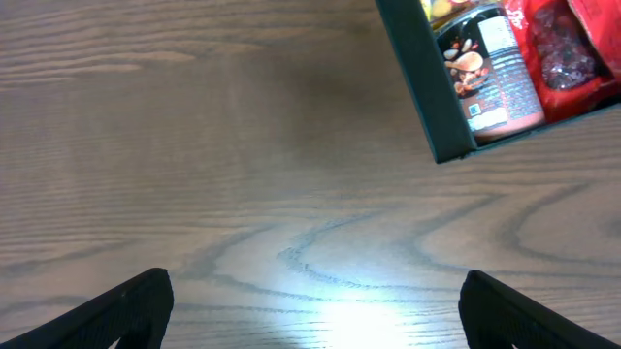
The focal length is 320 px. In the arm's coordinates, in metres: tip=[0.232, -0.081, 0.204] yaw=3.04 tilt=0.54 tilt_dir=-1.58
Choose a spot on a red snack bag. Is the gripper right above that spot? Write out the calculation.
Red snack bag: at (572, 80)
Where the gripper would land: (323, 227)
Gap right in the picture ≈ 0.201 m
Gap up in the picture ≈ 0.123 m
Picture right, in the arm's axes = (cos(yaw), sin(yaw)) = (cos(3.04), sin(3.04)) = (-0.995, 0.101)
Picture up, in the arm's axes = (-sin(yaw), cos(yaw)) = (-0.101, -0.995)
Move = gap right × picture right + gap up × picture up = 0.201 × (-0.995, 0.101) + 0.123 × (-0.101, -0.995) = (-0.212, -0.102) m
Target = tip + move = (0.232, -0.081) + (-0.212, -0.102) = (0.020, -0.183) m
Distance to move = √((-0.212)² + (-0.102)²) = 0.235 m
Lined up (within 0.02 m)? 0.235 ≥ 0.02, so no
